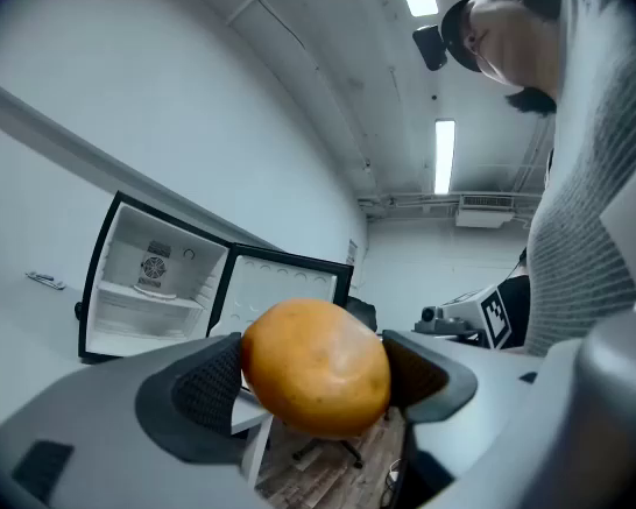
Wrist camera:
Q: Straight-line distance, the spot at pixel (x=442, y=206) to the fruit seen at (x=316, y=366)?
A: 344 centimeters.
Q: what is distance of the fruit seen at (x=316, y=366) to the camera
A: 8 centimeters.
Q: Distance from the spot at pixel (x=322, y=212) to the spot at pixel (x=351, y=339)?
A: 206 centimeters.
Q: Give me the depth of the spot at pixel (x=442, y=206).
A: 263 centimeters.
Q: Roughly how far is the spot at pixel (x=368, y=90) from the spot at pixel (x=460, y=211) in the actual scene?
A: 211 centimeters.
